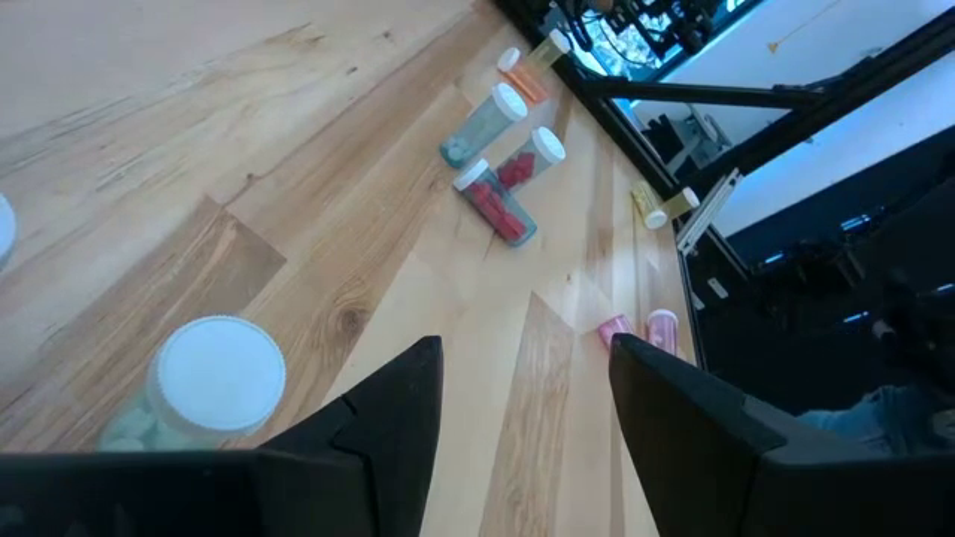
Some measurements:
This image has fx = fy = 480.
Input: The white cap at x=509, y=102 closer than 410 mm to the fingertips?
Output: Yes
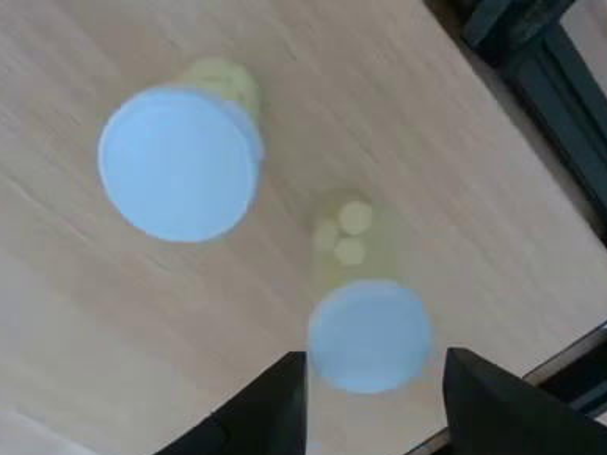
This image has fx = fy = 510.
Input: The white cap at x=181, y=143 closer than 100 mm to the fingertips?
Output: Yes
